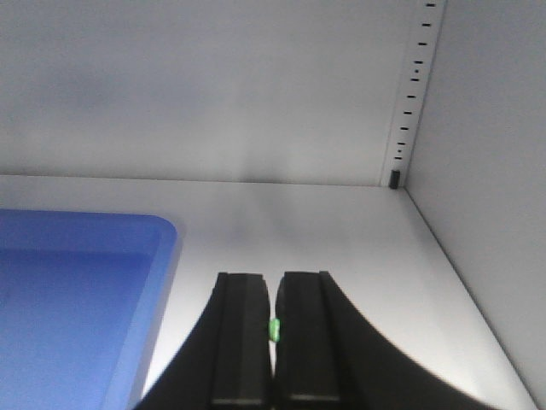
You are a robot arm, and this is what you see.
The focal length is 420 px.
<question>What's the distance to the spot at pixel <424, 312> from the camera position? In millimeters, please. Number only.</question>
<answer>361</answer>
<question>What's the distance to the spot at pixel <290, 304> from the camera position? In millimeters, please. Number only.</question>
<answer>101</answer>
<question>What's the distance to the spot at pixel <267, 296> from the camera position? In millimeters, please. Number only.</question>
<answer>105</answer>
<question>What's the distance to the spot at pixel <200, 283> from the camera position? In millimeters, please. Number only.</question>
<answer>375</answer>
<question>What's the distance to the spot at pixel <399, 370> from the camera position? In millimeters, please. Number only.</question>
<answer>73</answer>
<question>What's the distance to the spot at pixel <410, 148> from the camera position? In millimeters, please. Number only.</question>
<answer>529</answer>
